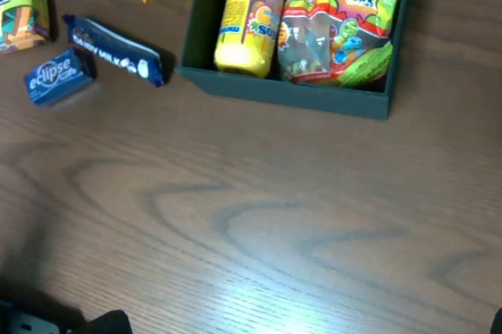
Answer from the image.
Prompt: The blue chocolate bar at (x=63, y=75) length, in centimetres?
Response: Around 8.4 cm, longest side.

Prompt: which one is more distant the blue chocolate bar at (x=63, y=75) or the multicoloured packet at (x=335, y=46)
Response: Probably the blue chocolate bar.

Prompt: In three-dimensional space, how far apart are the blue chocolate bar at (x=63, y=75) and the multicoloured packet at (x=335, y=46), in centimetres?
Response: They're about 32.4 cm apart.

